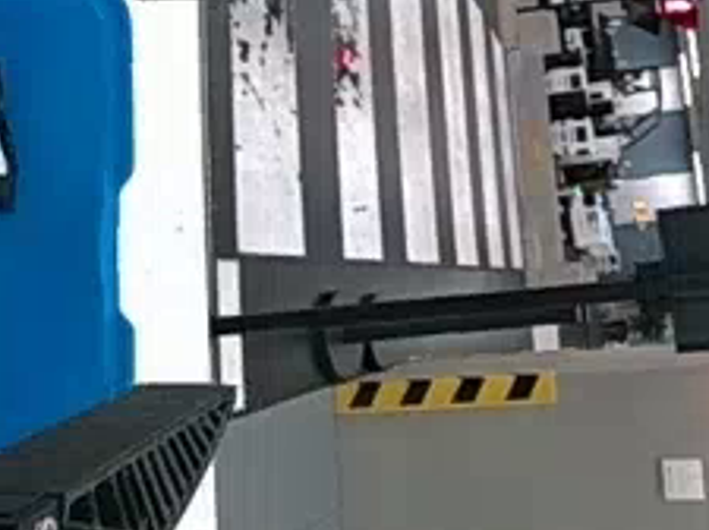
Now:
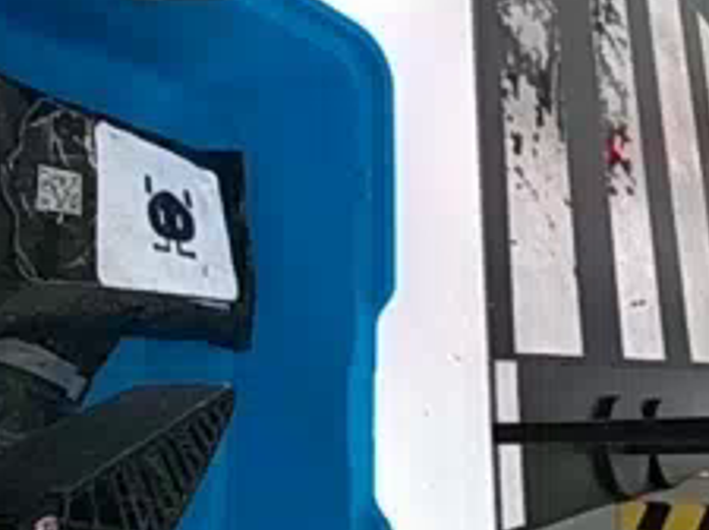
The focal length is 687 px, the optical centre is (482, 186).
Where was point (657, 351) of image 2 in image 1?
[375, 252]
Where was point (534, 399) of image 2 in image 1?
[255, 295]
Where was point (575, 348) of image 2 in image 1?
[296, 248]
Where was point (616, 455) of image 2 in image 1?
[334, 344]
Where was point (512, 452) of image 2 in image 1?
[232, 343]
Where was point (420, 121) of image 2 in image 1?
[148, 41]
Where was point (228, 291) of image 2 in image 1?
[0, 168]
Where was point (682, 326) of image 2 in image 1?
[400, 230]
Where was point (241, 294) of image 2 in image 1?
[8, 171]
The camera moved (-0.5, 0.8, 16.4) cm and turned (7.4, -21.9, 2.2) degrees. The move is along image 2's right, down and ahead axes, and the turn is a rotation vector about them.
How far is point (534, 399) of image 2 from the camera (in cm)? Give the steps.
Same point in image 1: (255, 295)
Lens distortion: small
Corrected for the turn = (255, 295) rotated by (-7.4, 21.9, -2.2) degrees = (529, 385)
Parallax in y = 385 - 399 = -14 px
Pixels from centre = 385 - 186 = 199 px
Depth = (focal length * move down - pixels from centre * move ahead) / parallax = (687 * 0.8 - 199 * 16.4) / (-14) = (549.6 - 3263.6) / (-14) = -2714 / (-14) = 193.9 cm
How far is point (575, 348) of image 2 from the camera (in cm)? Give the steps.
Same point in image 1: (296, 248)
Lens distortion: small
Corrected for the turn = (296, 248) rotated by (-7.4, 21.9, -2.2) degrees = (567, 339)
Parallax in y = 339 - 348 = -9 px, too small to triangulate
Depth by eye ≈ 217.2 cm
